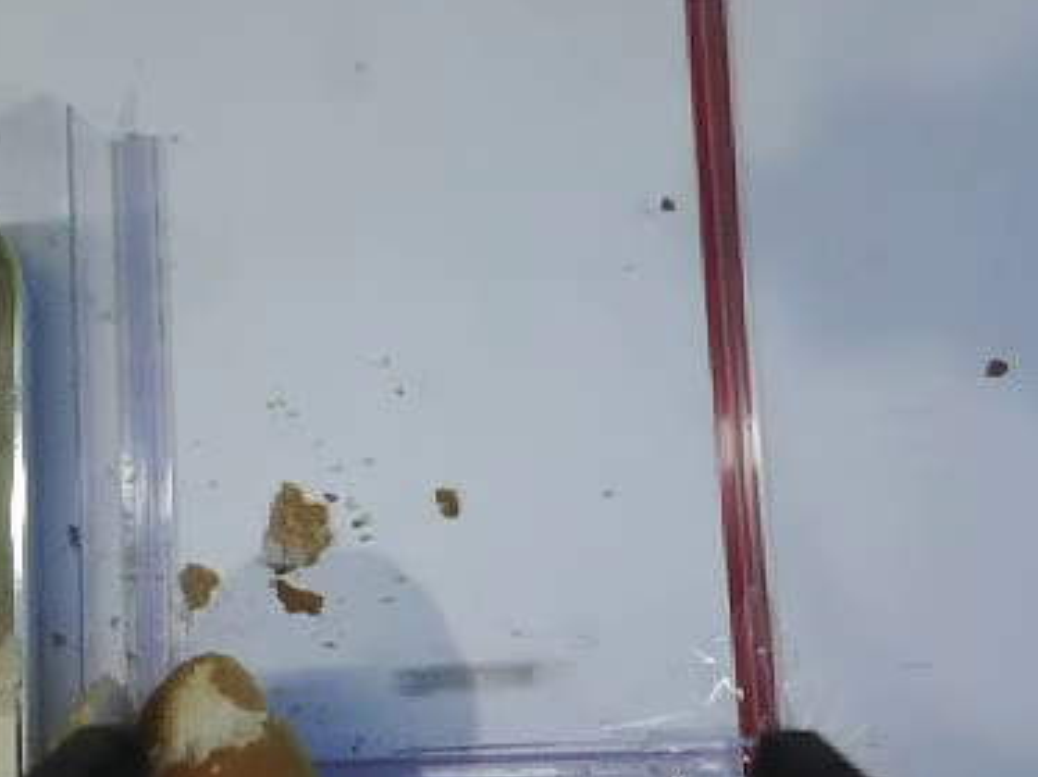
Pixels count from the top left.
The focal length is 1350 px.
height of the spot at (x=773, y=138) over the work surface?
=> 0.0 cm
